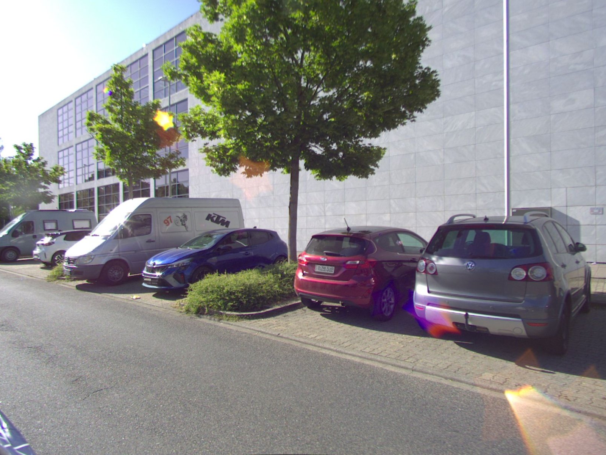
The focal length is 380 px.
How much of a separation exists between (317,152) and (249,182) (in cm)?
1375

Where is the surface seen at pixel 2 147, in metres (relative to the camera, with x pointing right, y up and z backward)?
(-49.83, 12.82, -60.81)

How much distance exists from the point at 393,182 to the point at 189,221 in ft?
28.9

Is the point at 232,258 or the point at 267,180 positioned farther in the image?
the point at 267,180

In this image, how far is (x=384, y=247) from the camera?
6192mm

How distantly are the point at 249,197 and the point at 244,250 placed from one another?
41.9ft

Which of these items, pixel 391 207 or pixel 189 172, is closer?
pixel 391 207

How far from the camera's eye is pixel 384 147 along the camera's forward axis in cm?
958

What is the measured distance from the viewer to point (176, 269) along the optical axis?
8.09 m

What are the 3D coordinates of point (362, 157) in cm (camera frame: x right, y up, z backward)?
(130, 149, -829)

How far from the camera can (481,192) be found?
14.1 meters

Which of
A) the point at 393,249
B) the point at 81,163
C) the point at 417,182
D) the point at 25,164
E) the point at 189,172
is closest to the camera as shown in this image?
the point at 393,249

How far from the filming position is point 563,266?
4.28m

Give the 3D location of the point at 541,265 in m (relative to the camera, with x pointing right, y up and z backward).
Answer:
(2.60, -0.40, -4.23)

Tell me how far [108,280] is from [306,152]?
626cm

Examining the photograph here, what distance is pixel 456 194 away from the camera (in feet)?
47.9

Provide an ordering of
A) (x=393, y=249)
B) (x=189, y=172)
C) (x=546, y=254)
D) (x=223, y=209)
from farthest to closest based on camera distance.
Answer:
(x=189, y=172)
(x=223, y=209)
(x=393, y=249)
(x=546, y=254)

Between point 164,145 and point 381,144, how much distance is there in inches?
312

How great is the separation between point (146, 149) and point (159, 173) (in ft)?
3.39

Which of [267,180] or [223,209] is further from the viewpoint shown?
[267,180]

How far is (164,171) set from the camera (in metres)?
13.9

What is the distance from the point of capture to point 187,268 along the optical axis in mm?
8089

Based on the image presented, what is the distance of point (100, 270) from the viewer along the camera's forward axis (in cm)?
981
